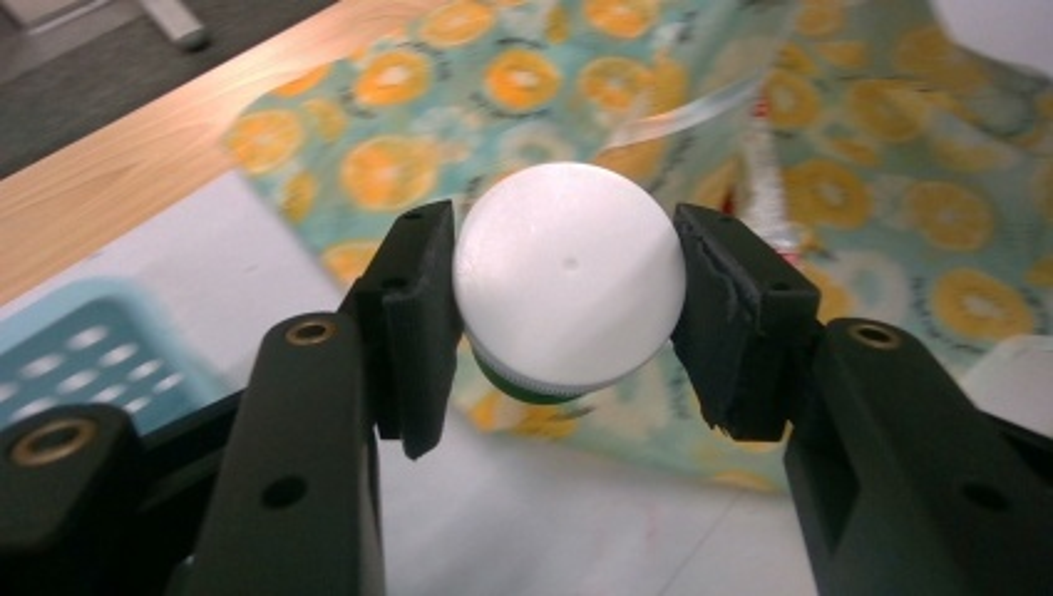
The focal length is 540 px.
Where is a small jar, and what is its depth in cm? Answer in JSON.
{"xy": [569, 291], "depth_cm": 9.6}
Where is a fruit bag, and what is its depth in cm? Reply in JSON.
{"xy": [522, 75], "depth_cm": 32.9}
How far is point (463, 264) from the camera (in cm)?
9.8
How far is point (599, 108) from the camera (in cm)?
32.2
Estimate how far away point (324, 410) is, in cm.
6.1
